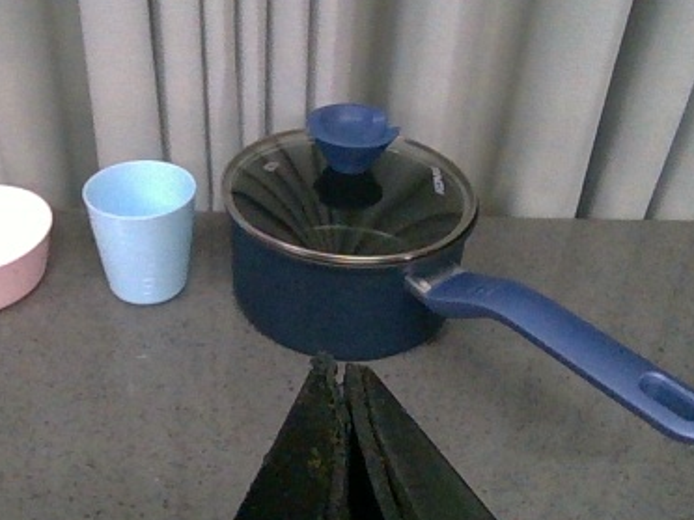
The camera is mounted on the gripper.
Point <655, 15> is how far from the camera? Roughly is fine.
Close to 22 in.

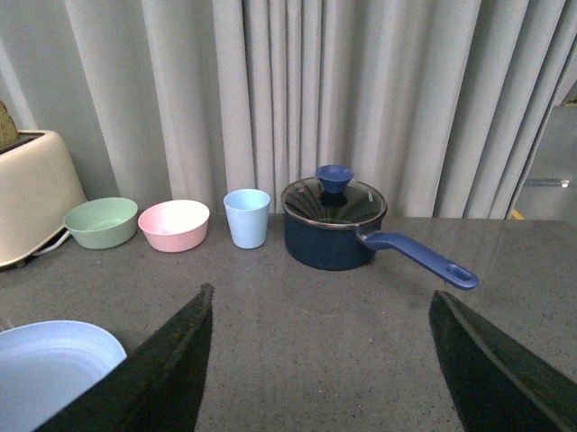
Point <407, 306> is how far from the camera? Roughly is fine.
Close to 19 in.

